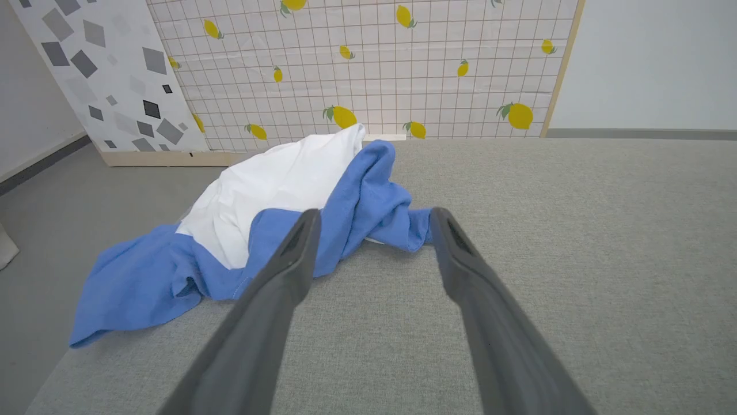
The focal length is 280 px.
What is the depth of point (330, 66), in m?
0.888
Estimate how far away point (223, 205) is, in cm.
32.5
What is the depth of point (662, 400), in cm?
16.8
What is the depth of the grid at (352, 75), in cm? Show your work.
True span: about 123.8 cm
Edges: (177, 75), (557, 75)
Apparent span = 557 - 177 = 380 px
Depth = focal length * true span / apparent span = 280 * 123.8 / 380 = 91.2 cm
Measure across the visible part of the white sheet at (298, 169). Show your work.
True span: about 22.3 cm
Edges: (199, 244), (360, 124)
Apparent span = sqrt((360 - 199)^2 + (244 - 124)^2) = 201 px
